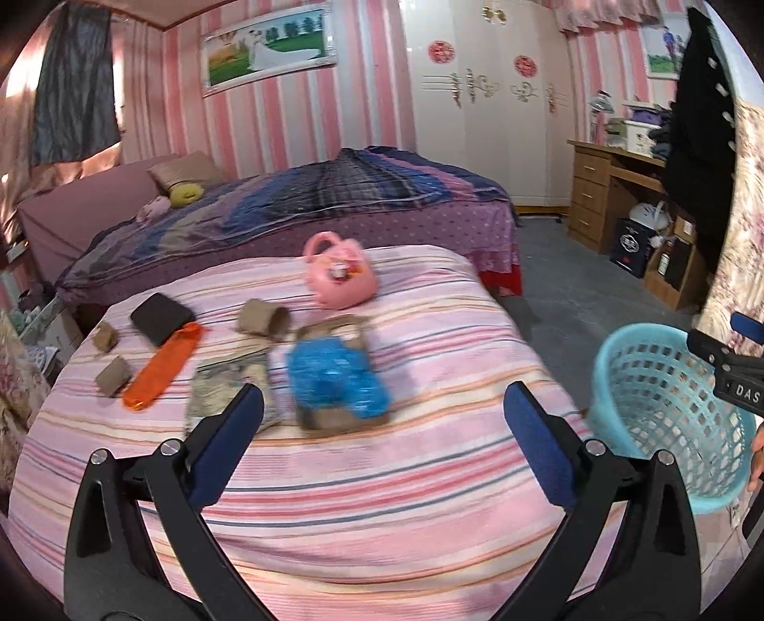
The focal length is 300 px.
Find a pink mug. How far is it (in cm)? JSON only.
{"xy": [340, 279], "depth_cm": 33.2}
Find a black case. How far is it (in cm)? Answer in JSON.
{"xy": [160, 315], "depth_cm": 36.5}
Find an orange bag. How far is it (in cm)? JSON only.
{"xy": [171, 357], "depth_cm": 29.9}
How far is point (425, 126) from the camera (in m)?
1.920
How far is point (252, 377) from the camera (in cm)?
26.5
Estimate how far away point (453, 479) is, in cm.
17.1
